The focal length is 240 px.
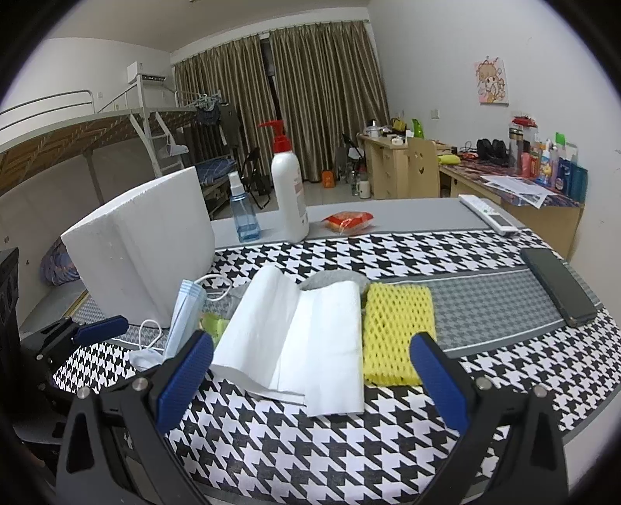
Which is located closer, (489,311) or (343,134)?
(489,311)

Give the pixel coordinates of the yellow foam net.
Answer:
[396, 334]

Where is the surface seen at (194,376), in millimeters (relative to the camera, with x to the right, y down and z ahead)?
(-49, 47, 84)

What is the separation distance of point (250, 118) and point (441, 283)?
3.896 metres

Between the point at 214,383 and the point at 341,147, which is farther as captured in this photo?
the point at 341,147

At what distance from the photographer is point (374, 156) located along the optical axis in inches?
90.88

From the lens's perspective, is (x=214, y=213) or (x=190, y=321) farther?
(x=214, y=213)

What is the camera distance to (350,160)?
298.4 centimetres

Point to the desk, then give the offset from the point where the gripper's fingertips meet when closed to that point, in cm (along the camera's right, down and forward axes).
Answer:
(485, 249), offset (27.1, -6.0, 16.8)

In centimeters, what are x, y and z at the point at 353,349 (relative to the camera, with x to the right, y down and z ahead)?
(3.2, 6.4, 17.2)

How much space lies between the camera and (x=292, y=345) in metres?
0.198

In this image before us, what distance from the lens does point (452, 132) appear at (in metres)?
1.450

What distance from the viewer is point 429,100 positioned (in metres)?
1.659

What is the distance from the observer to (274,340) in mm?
193

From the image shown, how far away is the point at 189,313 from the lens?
0.175 meters

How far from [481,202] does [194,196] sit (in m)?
0.546

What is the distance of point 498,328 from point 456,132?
6.227 ft

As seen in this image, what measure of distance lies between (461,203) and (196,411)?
59.9cm

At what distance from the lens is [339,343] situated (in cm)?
17.7

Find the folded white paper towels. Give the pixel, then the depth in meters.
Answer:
(295, 342), 0.201 meters
